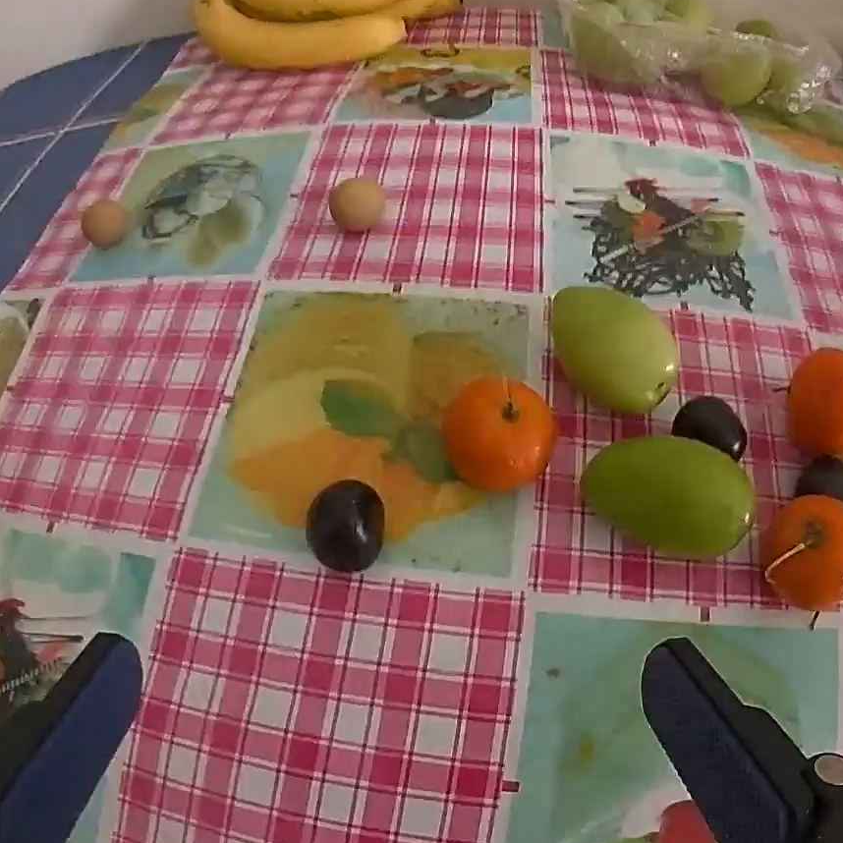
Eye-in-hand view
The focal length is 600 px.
**what is distance of the dark round plum to the camera**
0.182 m.

**what is distance of the pink-checked tablecloth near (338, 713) to the camera**
0.177 m.

**what is distance of the orange tangerine to the camera**
0.184 m.

**is the dark round plum over 0.04 m wide
Write 1 for yes and 0 for no.**
0

**Does the orange tangerine fit in 0.09 m of space side to side? Write 1 for yes and 0 for no.**
1

